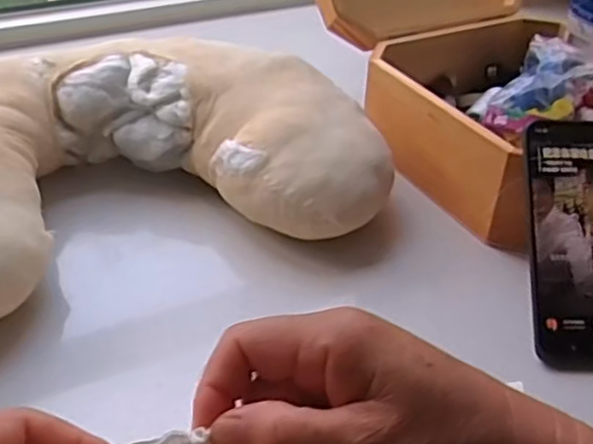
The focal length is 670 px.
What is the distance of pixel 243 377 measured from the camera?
0.826ft

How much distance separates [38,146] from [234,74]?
6.62 inches

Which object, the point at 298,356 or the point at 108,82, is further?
the point at 108,82

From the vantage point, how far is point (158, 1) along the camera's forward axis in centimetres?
86.9

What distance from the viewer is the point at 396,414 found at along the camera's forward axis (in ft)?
0.747

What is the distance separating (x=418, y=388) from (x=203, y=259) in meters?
0.390

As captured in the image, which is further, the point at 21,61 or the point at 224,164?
the point at 21,61

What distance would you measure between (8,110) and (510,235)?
0.395 meters

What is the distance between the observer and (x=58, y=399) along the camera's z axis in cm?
60.6

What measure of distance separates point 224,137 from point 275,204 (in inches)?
3.28

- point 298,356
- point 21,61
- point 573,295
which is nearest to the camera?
point 298,356

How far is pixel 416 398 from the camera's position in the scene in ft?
0.752

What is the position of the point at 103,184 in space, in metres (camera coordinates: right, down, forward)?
(-0.174, -0.033, 0.603)

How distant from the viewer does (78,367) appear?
61.3cm

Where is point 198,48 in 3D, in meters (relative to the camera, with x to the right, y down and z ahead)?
(-0.087, -0.152, 0.595)

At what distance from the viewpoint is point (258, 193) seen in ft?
1.629

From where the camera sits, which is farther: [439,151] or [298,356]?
[439,151]

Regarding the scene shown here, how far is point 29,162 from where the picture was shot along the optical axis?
0.511 metres

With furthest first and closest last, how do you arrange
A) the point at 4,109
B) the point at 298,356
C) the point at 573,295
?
the point at 4,109 > the point at 573,295 > the point at 298,356

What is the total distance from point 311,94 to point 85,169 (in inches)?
8.40

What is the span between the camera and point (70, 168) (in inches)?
23.52

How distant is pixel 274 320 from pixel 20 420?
0.095 metres

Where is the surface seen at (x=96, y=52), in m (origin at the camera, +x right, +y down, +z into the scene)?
(-0.176, -0.147, 0.591)
